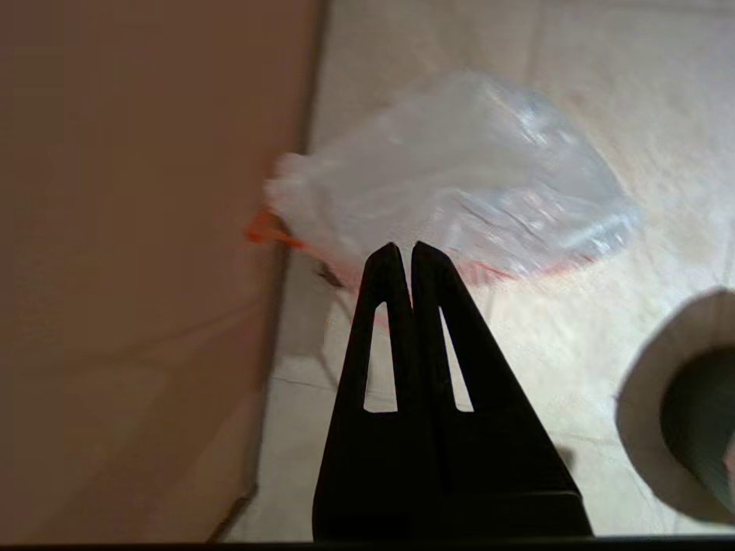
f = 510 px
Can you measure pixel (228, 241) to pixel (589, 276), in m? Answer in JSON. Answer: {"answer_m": 0.494}
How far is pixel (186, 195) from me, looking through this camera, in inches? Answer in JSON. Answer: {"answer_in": 17.4}
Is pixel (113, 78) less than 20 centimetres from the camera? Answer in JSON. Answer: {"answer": false}
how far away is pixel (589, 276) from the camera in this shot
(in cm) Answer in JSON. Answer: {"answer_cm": 71.4}
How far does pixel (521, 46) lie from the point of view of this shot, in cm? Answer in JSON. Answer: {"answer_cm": 72.1}
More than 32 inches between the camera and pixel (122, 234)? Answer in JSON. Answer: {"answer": false}
